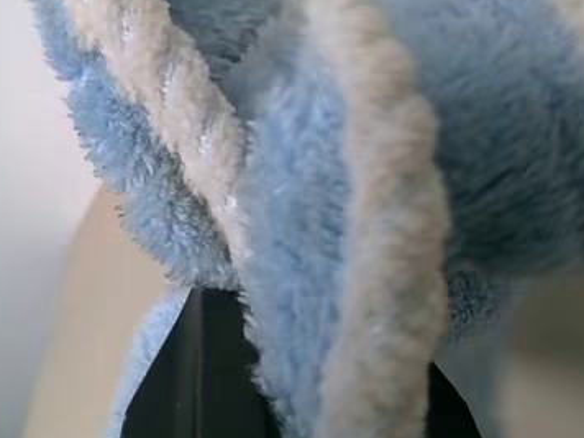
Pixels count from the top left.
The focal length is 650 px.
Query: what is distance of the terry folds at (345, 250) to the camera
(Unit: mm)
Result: Looks like 58 mm.
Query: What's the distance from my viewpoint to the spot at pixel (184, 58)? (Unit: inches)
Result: Looks like 2.5 in.
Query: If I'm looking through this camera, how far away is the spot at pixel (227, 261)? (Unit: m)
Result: Estimated at 0.072 m.
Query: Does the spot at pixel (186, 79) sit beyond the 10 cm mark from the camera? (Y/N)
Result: N.
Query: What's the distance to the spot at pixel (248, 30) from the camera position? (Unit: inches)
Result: It's 3.2 in away.
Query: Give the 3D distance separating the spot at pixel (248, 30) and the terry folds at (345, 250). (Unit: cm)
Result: Around 3.5 cm, point to point.
